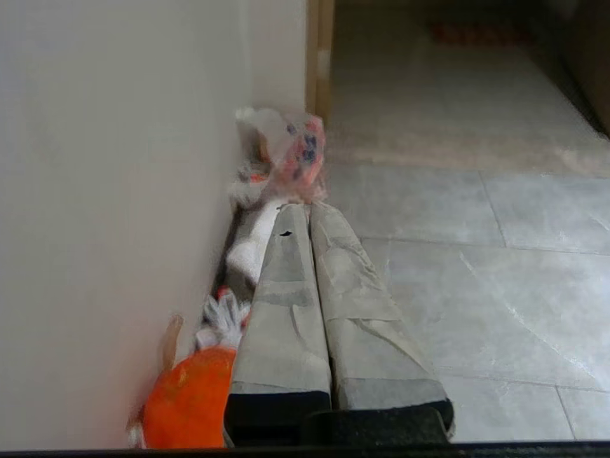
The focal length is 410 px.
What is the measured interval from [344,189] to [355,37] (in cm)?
139.7

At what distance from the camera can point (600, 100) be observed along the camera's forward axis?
1.702 metres

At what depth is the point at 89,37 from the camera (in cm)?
38.6

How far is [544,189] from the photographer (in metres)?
1.391

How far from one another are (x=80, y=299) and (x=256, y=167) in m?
0.871

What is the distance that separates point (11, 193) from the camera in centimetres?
29.6

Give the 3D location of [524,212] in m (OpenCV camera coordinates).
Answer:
(0.659, -0.048, 1.305)

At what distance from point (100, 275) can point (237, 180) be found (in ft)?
2.421

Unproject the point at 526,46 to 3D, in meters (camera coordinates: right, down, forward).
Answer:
(1.169, -0.967, 2.306)

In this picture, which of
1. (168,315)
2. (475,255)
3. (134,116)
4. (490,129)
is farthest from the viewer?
(490,129)

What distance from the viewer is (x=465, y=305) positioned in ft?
3.435

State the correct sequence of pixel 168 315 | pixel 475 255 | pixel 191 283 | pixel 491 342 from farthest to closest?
1. pixel 475 255
2. pixel 491 342
3. pixel 191 283
4. pixel 168 315

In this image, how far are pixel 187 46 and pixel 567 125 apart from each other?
5.177 feet

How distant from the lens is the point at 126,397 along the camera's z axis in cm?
53.8

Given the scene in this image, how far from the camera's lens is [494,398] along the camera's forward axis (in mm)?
876

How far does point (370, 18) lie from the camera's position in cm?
265.1

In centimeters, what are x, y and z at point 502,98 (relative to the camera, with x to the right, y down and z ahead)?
(84.4, -55.7, 185.4)

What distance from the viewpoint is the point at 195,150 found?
784 millimetres

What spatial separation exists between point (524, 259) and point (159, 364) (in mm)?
981

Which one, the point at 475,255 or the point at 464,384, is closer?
the point at 464,384

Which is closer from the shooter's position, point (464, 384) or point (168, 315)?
point (168, 315)

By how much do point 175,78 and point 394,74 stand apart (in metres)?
1.600
